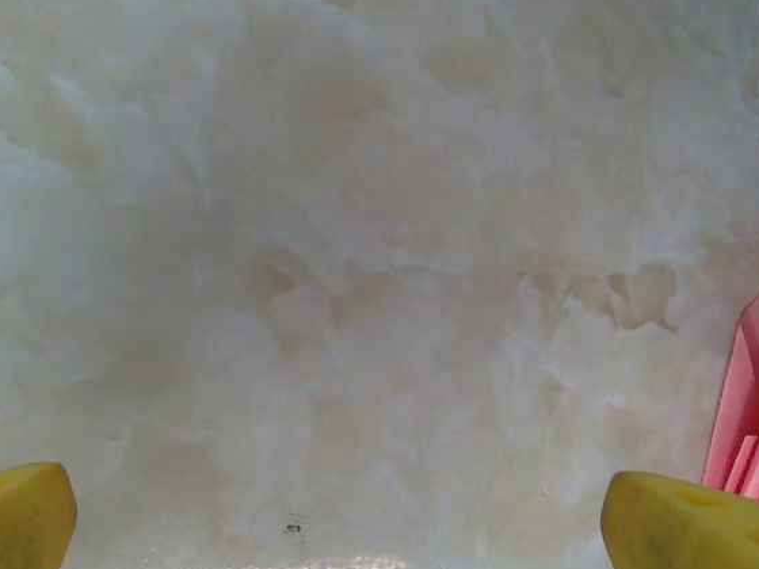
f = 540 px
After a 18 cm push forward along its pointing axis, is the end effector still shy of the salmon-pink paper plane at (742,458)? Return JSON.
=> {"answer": false}
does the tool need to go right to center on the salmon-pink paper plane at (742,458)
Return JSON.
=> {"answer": true}
